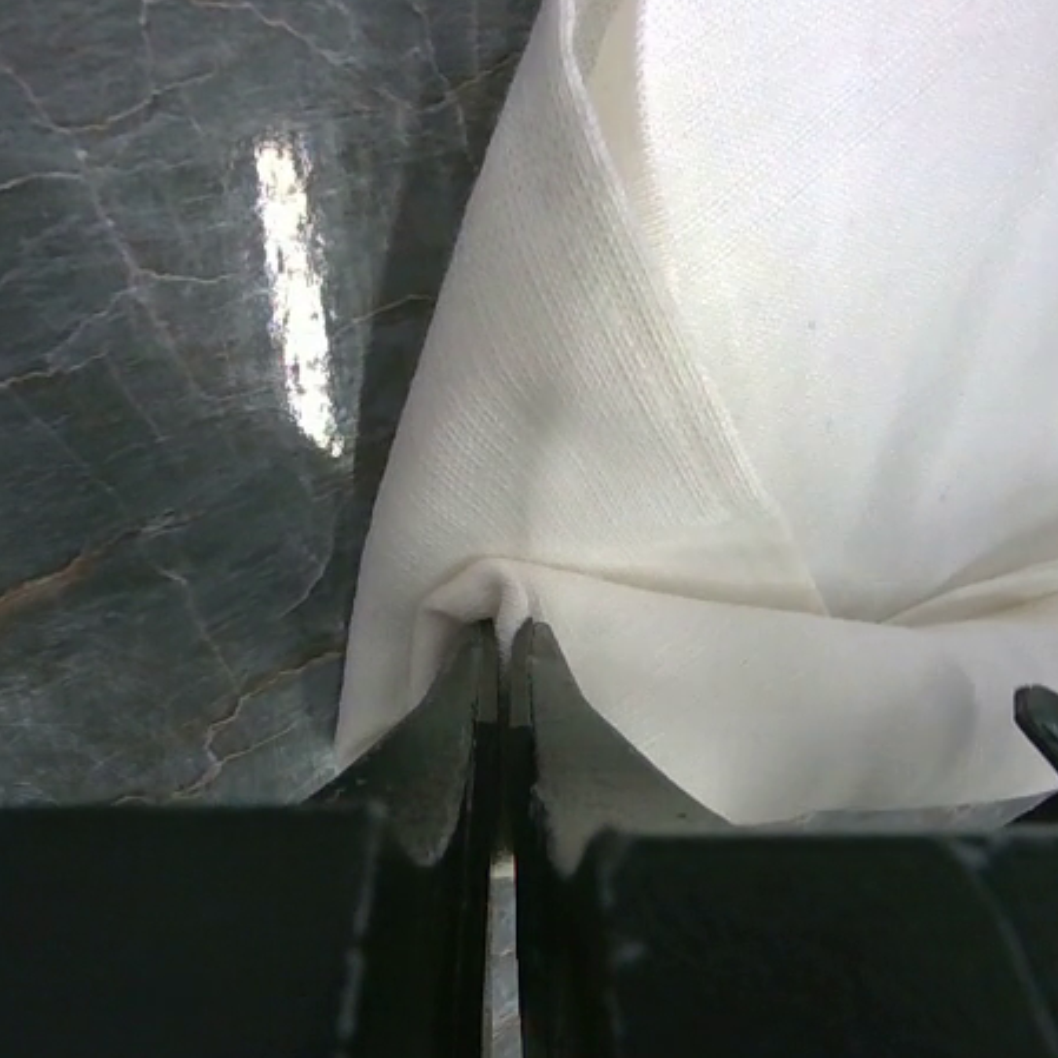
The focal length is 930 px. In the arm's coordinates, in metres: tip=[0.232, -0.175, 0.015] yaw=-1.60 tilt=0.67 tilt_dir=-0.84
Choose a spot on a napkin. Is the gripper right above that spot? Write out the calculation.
Napkin: pixel (837, 397)
Spot straight below the gripper: (481, 620)
Offset right in the picture ≈ 0.079 m
Offset up in the picture ≈ 0.026 m
Picture right, in the arm's axes = (cos(yaw), sin(yaw)) = (cos(-1.60), sin(-1.60)) = (-0.029, -1.000)
Picture up, in the arm's axes = (-sin(yaw), cos(yaw)) = (1.000, -0.029)
Move = offset right · picture right + offset up · picture up = 0.079 · (-0.029, -1.000) + 0.026 · (1.000, -0.029) = (0.024, -0.080) m
Goal = tip + move = (0.232, -0.175) + (0.024, -0.080) = (0.256, -0.255) m
Length of the move = √(0.024² + (-0.080)²) = 0.084 m
Lined up (within 0.02 m)? 0.084 ≥ 0.02, so no
